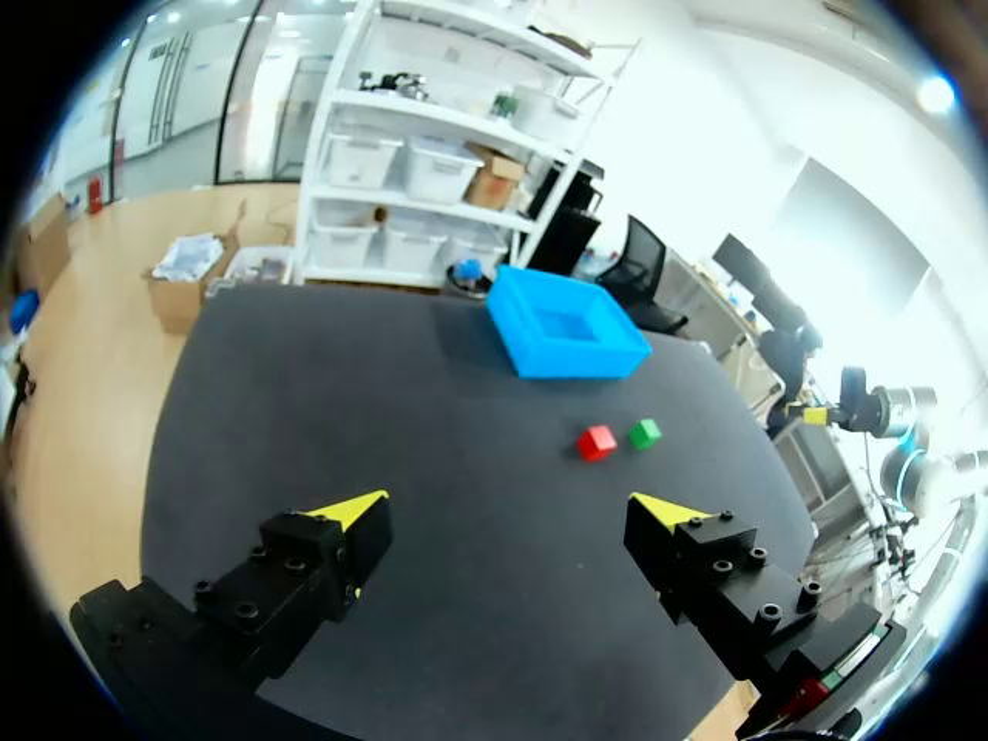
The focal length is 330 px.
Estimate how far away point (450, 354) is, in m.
0.40
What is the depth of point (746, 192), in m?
2.23
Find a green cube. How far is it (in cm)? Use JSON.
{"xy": [646, 433], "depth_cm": 41.6}
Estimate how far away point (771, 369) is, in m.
1.45
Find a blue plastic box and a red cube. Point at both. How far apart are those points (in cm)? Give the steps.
Blue plastic box: pixel (564, 328), depth ≈ 55.5 cm
Red cube: pixel (595, 443), depth ≈ 36.2 cm
Gap across the image ≈ 16.3 cm
Depth gap = 55.5 − 36.2 = 19.3 cm
Total distance = √(gap across the image² + depth gap²) = √(16.3² + 19.3²) = 25.3 cm
